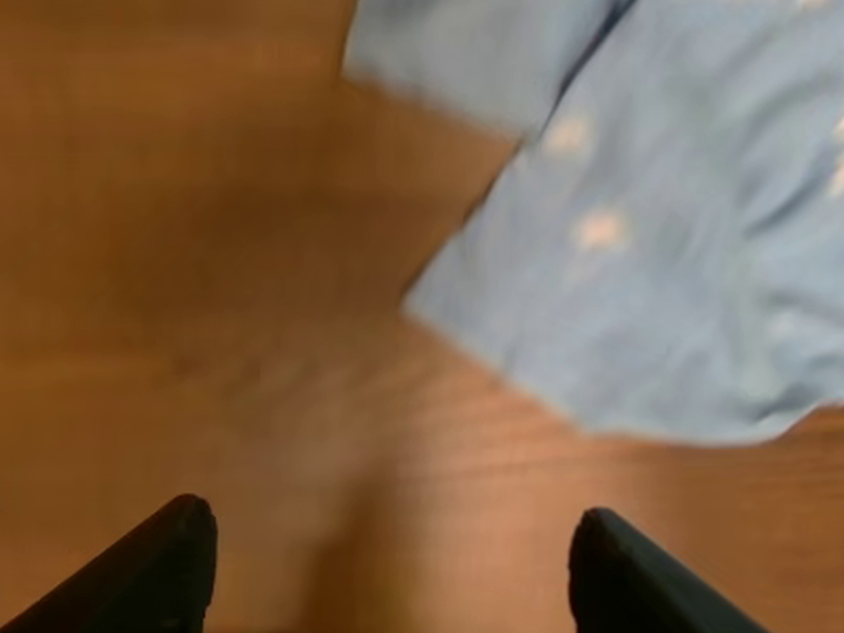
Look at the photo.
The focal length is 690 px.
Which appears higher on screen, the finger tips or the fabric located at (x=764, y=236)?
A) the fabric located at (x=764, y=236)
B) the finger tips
A) the fabric located at (x=764, y=236)
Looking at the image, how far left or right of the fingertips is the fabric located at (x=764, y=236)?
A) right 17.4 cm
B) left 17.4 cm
A) right 17.4 cm
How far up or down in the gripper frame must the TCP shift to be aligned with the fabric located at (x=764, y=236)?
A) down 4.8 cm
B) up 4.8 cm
A) down 4.8 cm
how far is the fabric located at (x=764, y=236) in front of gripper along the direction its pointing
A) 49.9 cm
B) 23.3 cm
B) 23.3 cm
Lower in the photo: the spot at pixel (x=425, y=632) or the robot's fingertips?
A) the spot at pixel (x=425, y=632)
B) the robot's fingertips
A) the spot at pixel (x=425, y=632)
